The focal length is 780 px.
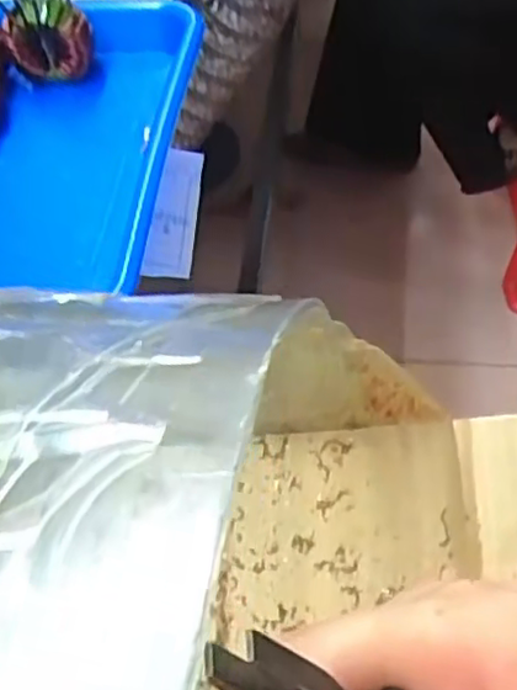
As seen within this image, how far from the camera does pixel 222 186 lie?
60.75 inches

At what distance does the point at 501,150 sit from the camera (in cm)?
119.0

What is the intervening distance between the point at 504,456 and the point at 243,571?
107 mm

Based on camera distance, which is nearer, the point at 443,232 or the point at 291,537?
the point at 291,537

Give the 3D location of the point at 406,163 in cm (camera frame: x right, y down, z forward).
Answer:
(27.5, -33.3, 145.0)

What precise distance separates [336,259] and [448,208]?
9.47 inches

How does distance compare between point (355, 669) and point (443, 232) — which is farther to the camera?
point (443, 232)

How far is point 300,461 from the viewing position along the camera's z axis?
30.1 centimetres

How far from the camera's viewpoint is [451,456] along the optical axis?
0.285m

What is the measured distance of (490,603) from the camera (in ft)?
0.526

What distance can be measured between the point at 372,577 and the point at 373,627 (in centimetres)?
12.2

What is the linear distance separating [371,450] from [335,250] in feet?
3.982

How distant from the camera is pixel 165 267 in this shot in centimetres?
42.4

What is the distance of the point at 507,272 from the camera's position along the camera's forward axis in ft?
4.057

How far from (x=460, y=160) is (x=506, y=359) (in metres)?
0.314

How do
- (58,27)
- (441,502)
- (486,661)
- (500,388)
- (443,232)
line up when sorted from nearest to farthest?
(486,661)
(441,502)
(58,27)
(500,388)
(443,232)

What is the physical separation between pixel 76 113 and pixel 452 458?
0.336 m

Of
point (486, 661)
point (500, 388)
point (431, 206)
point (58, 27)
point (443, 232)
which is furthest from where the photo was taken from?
point (431, 206)

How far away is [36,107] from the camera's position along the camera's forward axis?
19.74 inches

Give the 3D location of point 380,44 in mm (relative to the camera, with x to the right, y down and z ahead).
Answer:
(172, -416, 1111)

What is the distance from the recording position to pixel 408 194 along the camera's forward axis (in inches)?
58.38

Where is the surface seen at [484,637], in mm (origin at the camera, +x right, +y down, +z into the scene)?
(46, 60, 152)

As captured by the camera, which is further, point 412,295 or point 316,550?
point 412,295
